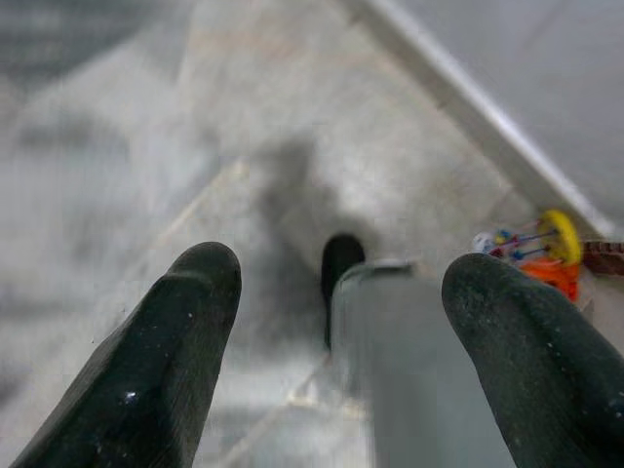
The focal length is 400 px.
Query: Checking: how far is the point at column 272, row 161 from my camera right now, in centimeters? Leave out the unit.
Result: 64.9
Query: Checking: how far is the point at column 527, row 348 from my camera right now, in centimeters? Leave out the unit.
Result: 6.9
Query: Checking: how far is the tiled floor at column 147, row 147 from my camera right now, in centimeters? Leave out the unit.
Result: 65.8
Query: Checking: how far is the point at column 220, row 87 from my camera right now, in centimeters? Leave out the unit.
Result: 65.4
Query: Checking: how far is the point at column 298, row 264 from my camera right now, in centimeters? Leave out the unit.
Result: 64.7
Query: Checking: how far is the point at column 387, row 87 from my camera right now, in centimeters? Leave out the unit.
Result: 64.1
